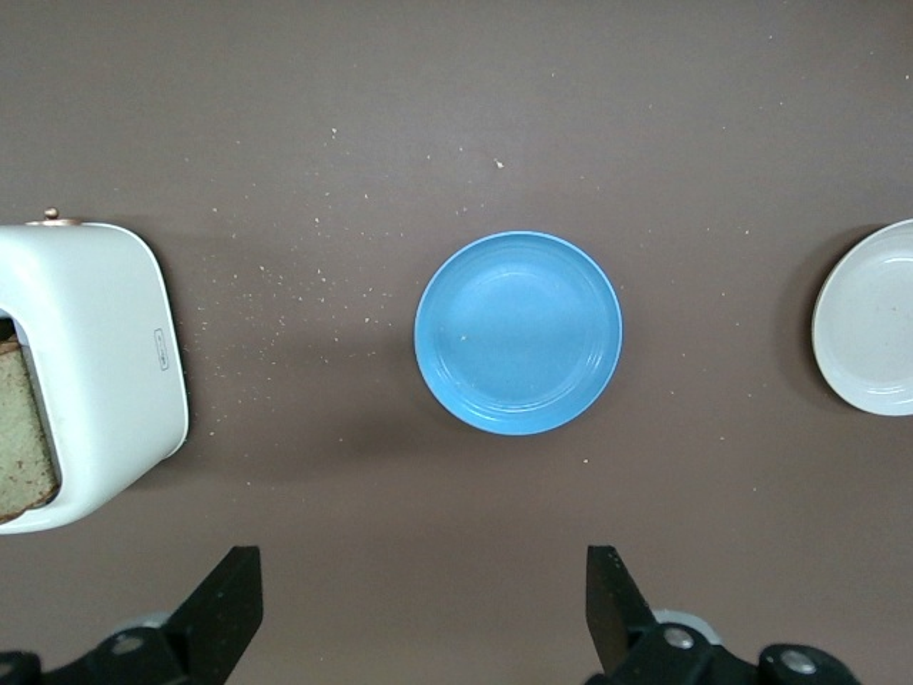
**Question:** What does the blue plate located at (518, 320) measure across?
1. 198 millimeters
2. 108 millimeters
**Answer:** 1.

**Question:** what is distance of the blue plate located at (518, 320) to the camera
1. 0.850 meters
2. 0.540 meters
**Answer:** 2.

